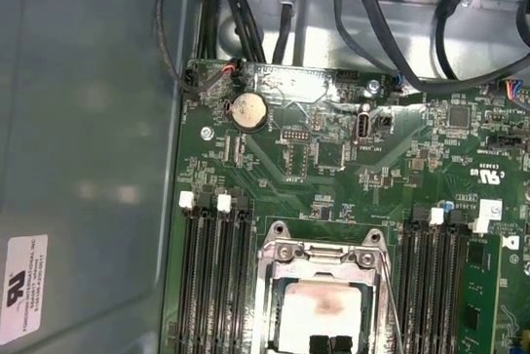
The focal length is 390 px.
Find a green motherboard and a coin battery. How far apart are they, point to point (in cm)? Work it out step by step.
Green motherboard: at (321, 174), depth ~ 22.4 cm
Coin battery: at (246, 110), depth ~ 21.9 cm
Difference across the image ~ 5.6 cm
Depth difference = 22.4 - 21.9 = 0.5 cm
Straight-line distance = sqrt(difference across the image**2 + depth difference**2) = sqrt(5.6**2 + 0.5**2) = 5.6 cm
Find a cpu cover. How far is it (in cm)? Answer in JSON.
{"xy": [318, 255], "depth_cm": 21.7}
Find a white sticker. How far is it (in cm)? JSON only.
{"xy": [22, 287], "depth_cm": 11.2}
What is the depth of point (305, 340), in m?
0.213
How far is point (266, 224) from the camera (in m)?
0.223
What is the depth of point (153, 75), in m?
0.188
